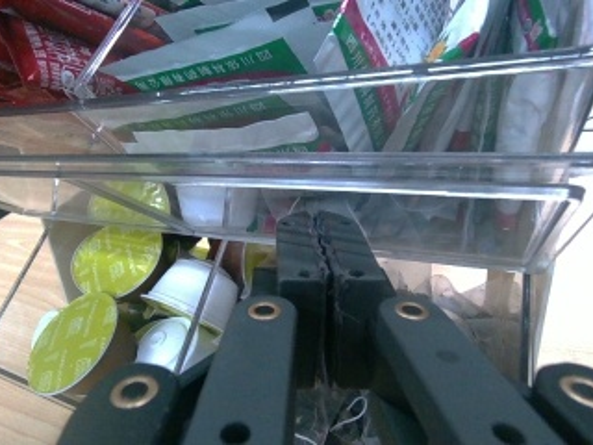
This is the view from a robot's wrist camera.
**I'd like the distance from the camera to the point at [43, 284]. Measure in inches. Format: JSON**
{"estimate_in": 9.4}

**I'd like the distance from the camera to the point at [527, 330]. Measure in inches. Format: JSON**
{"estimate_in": 4.9}

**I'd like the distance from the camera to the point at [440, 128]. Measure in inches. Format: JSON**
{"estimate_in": 4.6}

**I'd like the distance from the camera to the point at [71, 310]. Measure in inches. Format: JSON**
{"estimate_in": 8.1}

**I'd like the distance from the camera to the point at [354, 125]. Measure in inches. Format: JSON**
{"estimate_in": 3.7}

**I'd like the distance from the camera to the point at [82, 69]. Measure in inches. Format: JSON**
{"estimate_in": 4.8}

